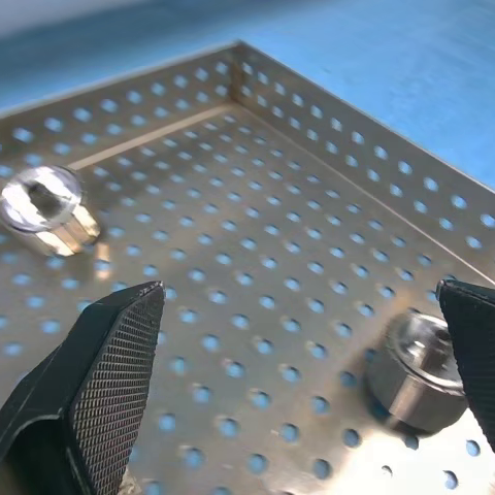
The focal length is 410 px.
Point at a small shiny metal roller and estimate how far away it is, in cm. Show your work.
Pixel: (43, 208)
Opposite edges: (10, 229), (83, 196)
Size in the image = √((83 - 10)² + (229 - 196)²) = 80 px
Actual size ≈ 3.6 cm
Depth = focal length × actual size / size in the image = 410 × 3.6 / 80 = 18.4 cm
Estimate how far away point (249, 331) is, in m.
0.169
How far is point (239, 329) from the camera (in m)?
0.170
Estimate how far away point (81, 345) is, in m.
0.068
